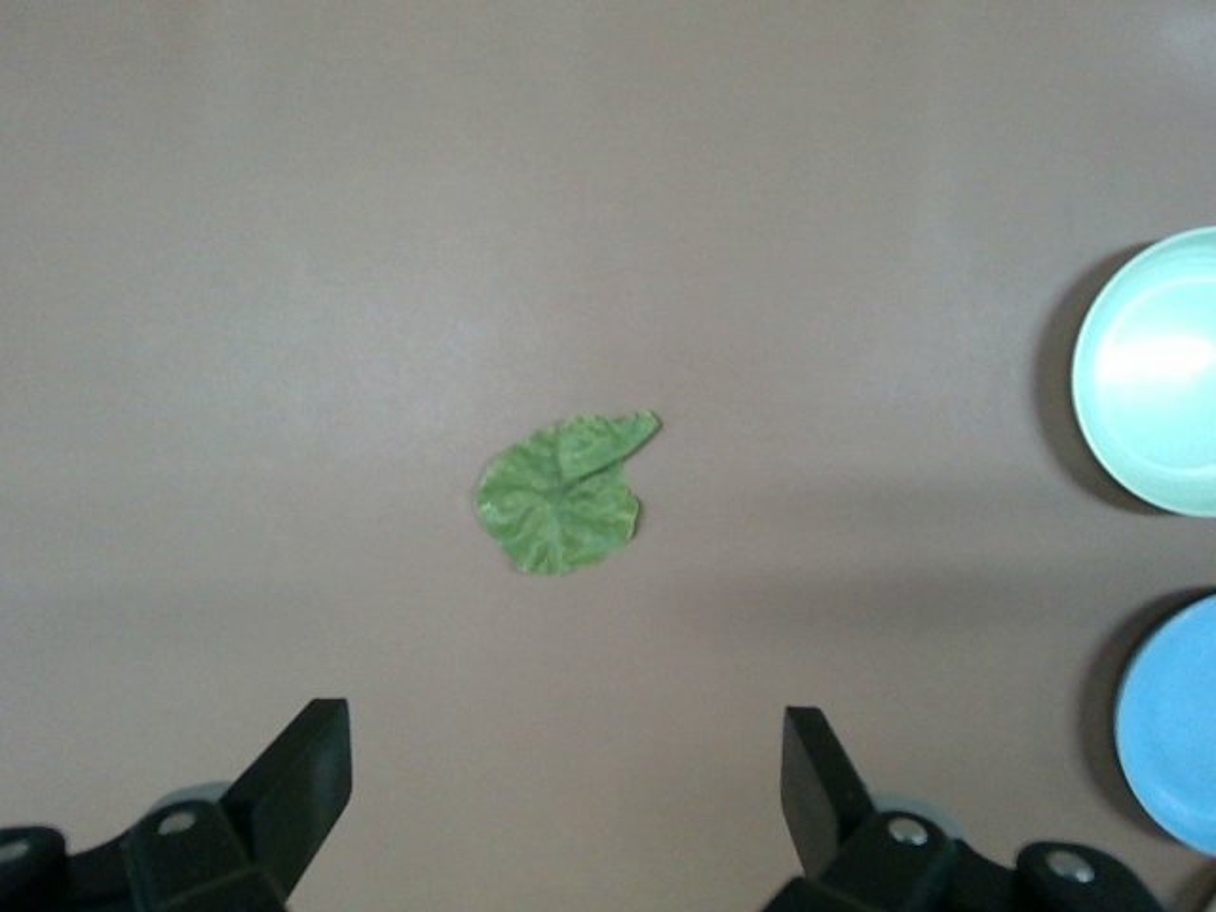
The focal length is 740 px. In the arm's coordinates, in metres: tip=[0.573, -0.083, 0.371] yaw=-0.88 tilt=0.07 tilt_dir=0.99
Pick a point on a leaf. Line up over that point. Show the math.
Leaf: at (559, 508)
Where the gripper would land: (612, 540)
Gap right in the image ≈ -0.038 m
Gap up in the image ≈ 0.023 m
Image right, in the arm's axes = (cos(yaw), sin(yaw)) = (cos(-0.88), sin(-0.88)) = (0.637, -0.771)
Image up, in the arm's axes = (-sin(yaw), cos(yaw)) = (0.771, 0.637)
Move = gap right × image right + gap up × image up = -0.038 × (0.637, -0.771) + 0.023 × (0.771, 0.637) = (-0.006, 0.044) m
Target = tip + move = (0.573, -0.083) + (-0.006, 0.044) = (0.567, -0.039) m
Length of the move = √((-0.006)² + 0.044²) = 0.044 m
Lined up already (within 0.02 m)? 0.044 ≥ 0.02, so no
